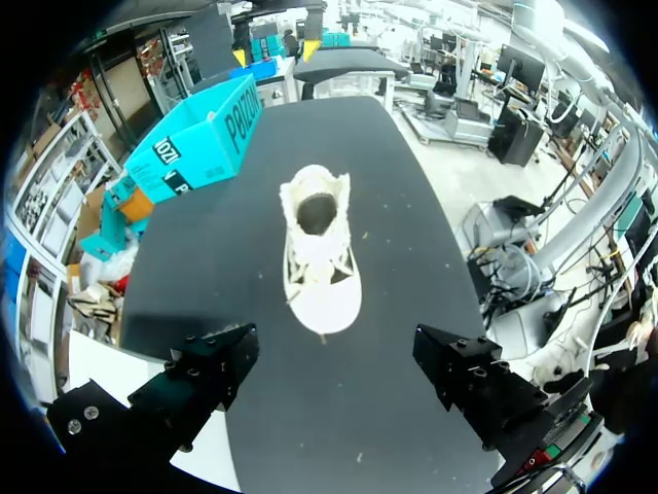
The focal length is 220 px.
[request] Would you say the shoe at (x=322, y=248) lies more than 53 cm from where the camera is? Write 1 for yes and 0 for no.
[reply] 0
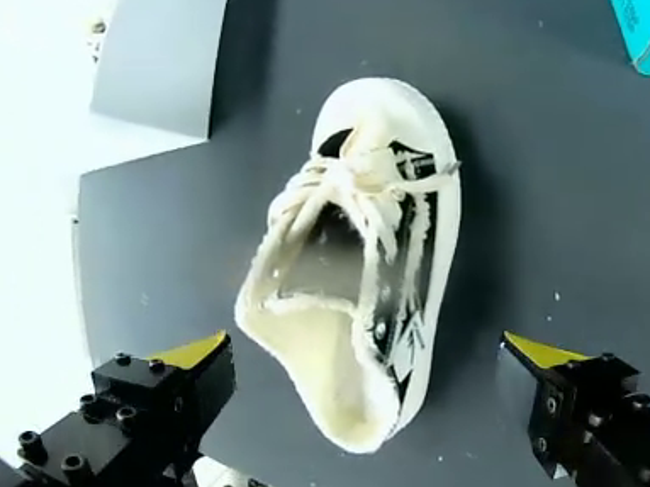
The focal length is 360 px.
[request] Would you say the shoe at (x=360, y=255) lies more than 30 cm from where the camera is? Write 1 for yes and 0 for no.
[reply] 0
